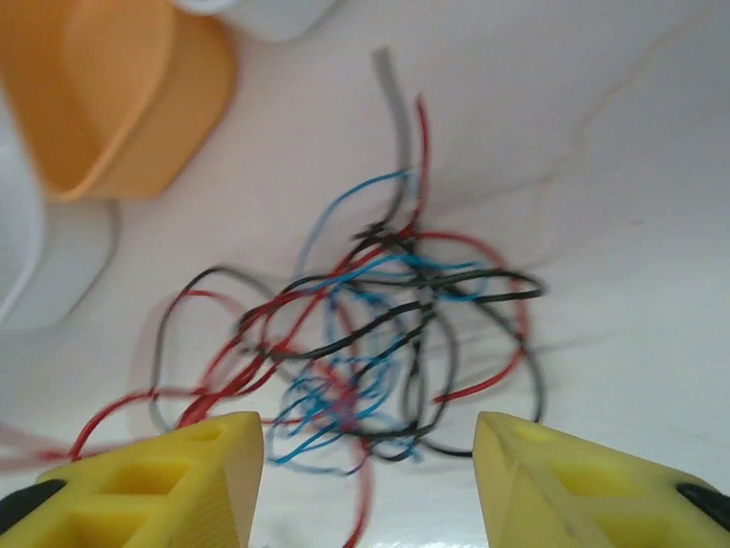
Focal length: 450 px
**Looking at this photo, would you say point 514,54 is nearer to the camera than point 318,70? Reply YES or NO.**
YES.

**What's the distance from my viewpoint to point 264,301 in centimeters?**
About 29.0 cm.

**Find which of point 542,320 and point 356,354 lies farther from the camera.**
Point 356,354.

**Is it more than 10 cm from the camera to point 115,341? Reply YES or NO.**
YES.

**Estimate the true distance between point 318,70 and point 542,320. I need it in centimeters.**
About 19.7 cm.

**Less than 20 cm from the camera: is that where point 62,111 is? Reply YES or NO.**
NO.

